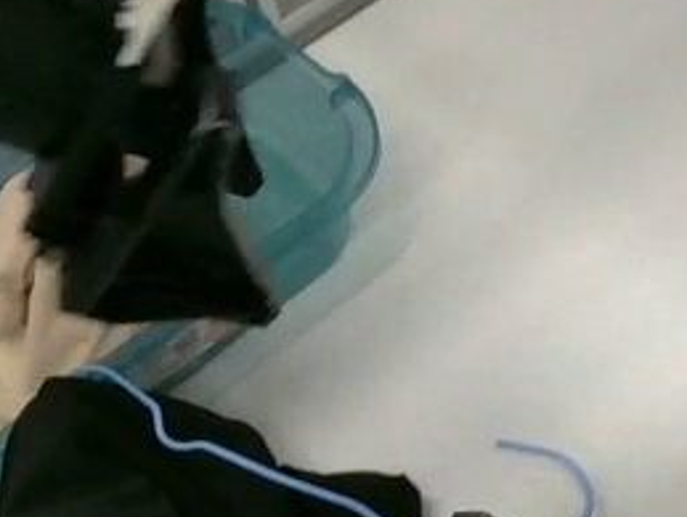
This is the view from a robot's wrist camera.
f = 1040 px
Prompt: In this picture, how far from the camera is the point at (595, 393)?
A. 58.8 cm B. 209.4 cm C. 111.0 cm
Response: A

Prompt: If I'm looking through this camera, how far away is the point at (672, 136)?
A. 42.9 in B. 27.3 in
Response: B

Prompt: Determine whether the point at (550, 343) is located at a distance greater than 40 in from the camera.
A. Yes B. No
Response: B

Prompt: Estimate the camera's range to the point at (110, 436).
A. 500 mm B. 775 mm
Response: A

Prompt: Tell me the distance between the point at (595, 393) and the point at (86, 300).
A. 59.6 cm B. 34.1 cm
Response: B

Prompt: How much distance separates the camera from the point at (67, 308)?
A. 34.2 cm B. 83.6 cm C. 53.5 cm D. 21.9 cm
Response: A

